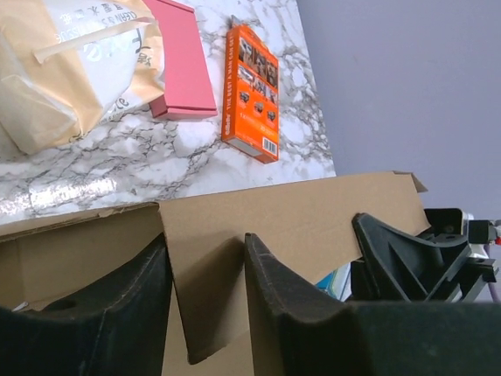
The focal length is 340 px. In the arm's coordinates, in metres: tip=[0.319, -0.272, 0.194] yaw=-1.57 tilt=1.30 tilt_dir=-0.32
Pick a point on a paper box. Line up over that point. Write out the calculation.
Paper box: pixel (33, 261)
Where the gripper would land: (208, 241)
Error right in the image ≈ -0.006 m
Error up in the image ≈ 0.002 m
Image right, in the arm's axes = (cos(yaw), sin(yaw)) = (cos(-1.57), sin(-1.57)) = (0.001, -1.000)
Image up, in the arm's axes = (-sin(yaw), cos(yaw)) = (1.000, 0.001)
Move = error right · image right + error up · image up = -0.006 · (0.001, -1.000) + 0.002 · (1.000, 0.001) = (0.002, 0.006) m
New position = tip + move = (0.319, -0.272) + (0.002, 0.006) = (0.321, -0.266) m
Length of the move = √(0.002² + 0.006²) = 0.006 m
Lined up before moving (within 0.02 m)? 0.006 < 0.02, so yes
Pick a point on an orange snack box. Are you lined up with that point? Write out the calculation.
Orange snack box: pixel (251, 117)
Where the gripper would land: (208, 241)
Error right in the image ≈ 0.229 m
Error up in the image ≈ 0.208 m
Image right, in the arm's axes = (cos(yaw), sin(yaw)) = (cos(-1.57), sin(-1.57)) = (0.001, -1.000)
Image up, in the arm's axes = (-sin(yaw), cos(yaw)) = (1.000, 0.001)
Move = error right · image right + error up · image up = 0.229 · (0.001, -1.000) + 0.208 · (1.000, 0.001) = (0.208, -0.229) m
New position = tip + move = (0.319, -0.272) + (0.208, -0.229) = (0.527, -0.501) m
Length of the move = √(0.208² + (-0.229)²) = 0.309 m
Lined up (within 0.02 m)? 0.309 ≥ 0.02, so no
